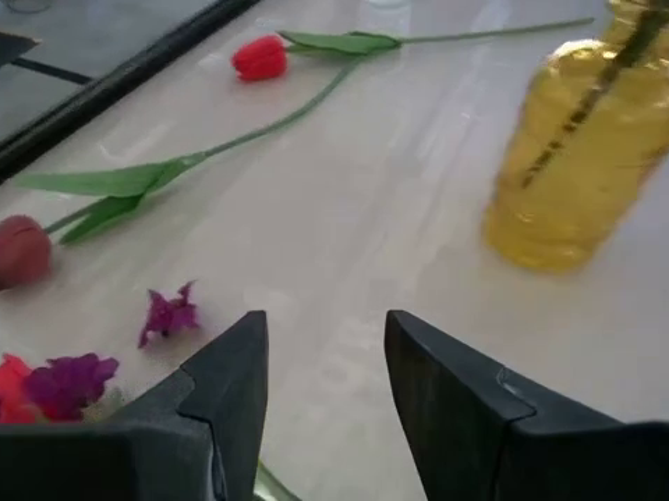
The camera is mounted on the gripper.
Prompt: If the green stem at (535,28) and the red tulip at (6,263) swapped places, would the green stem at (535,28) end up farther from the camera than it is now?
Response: no

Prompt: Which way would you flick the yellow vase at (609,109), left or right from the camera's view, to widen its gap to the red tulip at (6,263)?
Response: right

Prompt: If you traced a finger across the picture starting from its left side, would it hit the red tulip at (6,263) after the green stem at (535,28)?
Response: no

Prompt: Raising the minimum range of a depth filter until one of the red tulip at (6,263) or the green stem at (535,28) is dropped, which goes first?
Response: the red tulip

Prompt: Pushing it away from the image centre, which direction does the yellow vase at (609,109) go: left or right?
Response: right

